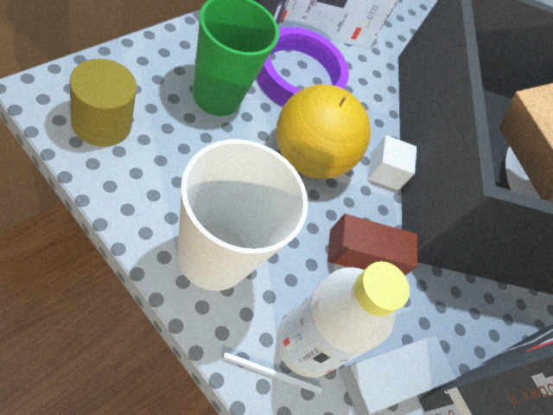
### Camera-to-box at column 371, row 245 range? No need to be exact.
The box at column 371, row 245 appears at a camera distance of 0.45m.

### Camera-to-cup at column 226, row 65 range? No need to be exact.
The cup at column 226, row 65 appears at a camera distance of 0.44m.

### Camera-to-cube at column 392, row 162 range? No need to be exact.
The cube at column 392, row 162 appears at a camera distance of 0.50m.

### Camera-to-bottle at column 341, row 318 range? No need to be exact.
The bottle at column 341, row 318 appears at a camera distance of 0.33m.

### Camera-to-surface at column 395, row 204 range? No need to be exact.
The surface at column 395, row 204 appears at a camera distance of 0.52m.

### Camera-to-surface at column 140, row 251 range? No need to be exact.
The surface at column 140, row 251 appears at a camera distance of 0.42m.

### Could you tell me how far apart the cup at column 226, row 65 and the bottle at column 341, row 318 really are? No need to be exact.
A straight line from the cup at column 226, row 65 to the bottle at column 341, row 318 would be 0.23m long.

